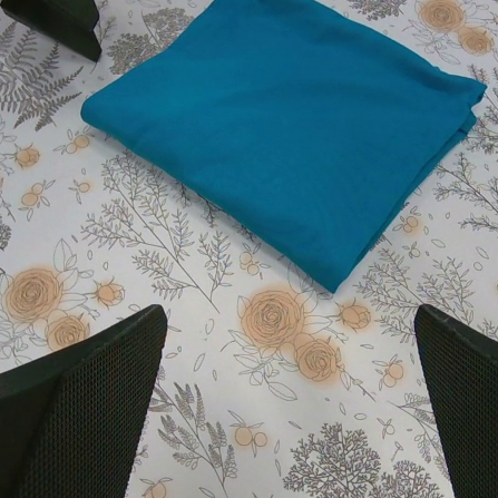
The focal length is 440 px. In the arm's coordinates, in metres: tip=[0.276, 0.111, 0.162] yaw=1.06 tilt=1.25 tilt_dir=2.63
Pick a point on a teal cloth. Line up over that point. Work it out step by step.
Teal cloth: at (296, 117)
Where the gripper would land: (292, 371)
Error right in the image ≈ 0.003 m
Error up in the image ≈ 0.175 m
Image right, in the arm's axes = (cos(yaw), sin(yaw)) = (cos(1.06), sin(1.06)) = (0.489, 0.872)
Image up, in the arm's axes = (-sin(yaw), cos(yaw)) = (-0.872, 0.489)
Move = error right × image right + error up × image up = 0.003 × (0.489, 0.872) + 0.175 × (-0.872, 0.489) = (-0.151, 0.088) m
Target = tip + move = (0.276, 0.111) + (-0.151, 0.088) = (0.125, 0.199) m
Distance to move = √((-0.151)² + 0.088²) = 0.175 m
Lined up before moving (within 0.02 m)? 0.175 ≥ 0.02, so no
